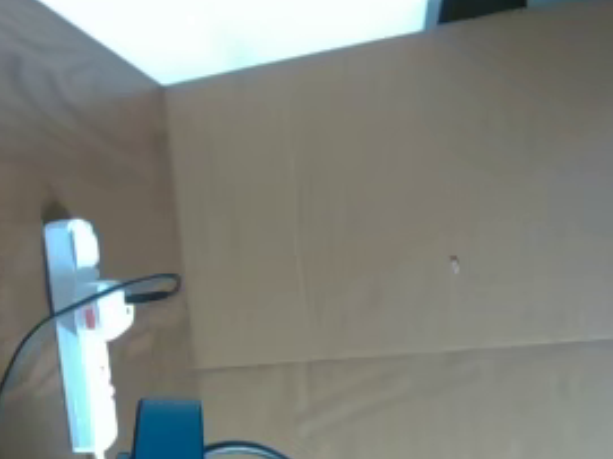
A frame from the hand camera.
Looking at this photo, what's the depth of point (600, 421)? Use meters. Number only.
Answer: 0.943
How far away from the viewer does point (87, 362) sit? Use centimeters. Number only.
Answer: 61.0
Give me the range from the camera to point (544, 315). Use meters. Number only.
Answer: 0.953
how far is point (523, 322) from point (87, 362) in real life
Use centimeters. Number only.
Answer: 56.5
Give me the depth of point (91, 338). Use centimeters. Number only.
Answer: 60.9
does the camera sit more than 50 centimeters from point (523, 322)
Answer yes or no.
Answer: yes
